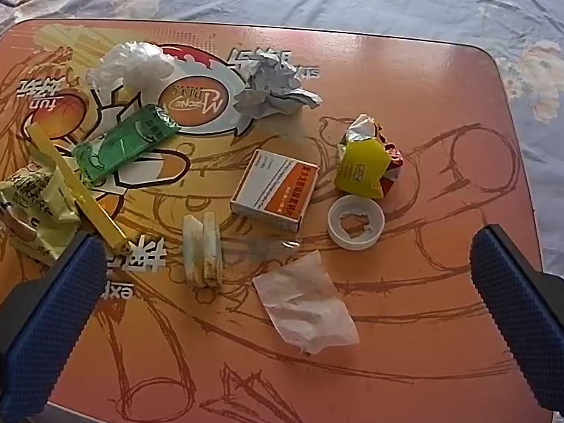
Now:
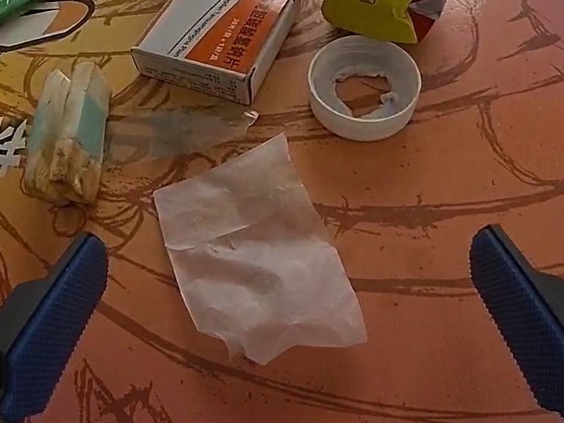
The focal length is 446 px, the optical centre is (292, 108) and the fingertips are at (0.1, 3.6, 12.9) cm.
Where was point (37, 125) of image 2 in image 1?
[186, 248]
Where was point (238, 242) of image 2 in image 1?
[298, 302]
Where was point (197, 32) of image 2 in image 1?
[268, 194]
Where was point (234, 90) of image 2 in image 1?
[290, 227]
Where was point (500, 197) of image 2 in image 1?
[422, 276]
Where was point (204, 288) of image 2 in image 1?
[286, 323]
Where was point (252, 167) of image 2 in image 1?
[302, 267]
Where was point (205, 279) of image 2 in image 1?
[285, 319]
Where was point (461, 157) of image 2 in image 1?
[404, 257]
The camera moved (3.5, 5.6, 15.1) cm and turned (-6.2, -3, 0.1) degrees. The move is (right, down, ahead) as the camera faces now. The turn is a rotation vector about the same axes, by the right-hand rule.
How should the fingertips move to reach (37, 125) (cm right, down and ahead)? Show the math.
Same point in image 1: (186, 248)
Lens distortion: too large to triangulate
Estimated depth ≈ 13.7 cm
Right of the camera ≈ -8.9 cm
Down from the camera ≈ 0.6 cm
Offset = (right, down, depth) - fingertips = (-8.9, 0.6, 13.7) - (0.1, 3.6, 12.9) = (-9.0, -3.0, 0.8) cm
Between the fingers? no
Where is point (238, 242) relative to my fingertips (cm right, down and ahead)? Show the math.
Same point in image 1: (298, 302)
Lens distortion: large, but it has little effect on this depth
Corrected for the turn = (298, 302) rotated by (6.2, 3, -0.1) degrees = (321, 247)
Shift in x = 321 - 238 = 83 px
Pixels from centre = 321 - 292 = 29 px
Depth = (focal length · move right - pixels from centre · move ahead) / shift = (446 · 3.5 - 29 · 15.1) / 83 = (1561 - 437.9) / 83 = 1123.1 / 83 = 13.5 cm
Right of the camera ≈ -1.7 cm
Down from the camera ≈ 4.2 cm
Offset = (right, down, depth) - fingertips = (-1.7, 4.2, 13.5) - (0.1, 3.6, 12.9) = (-1.8, 0.6, 0.6) cm
Between the fingers? yes
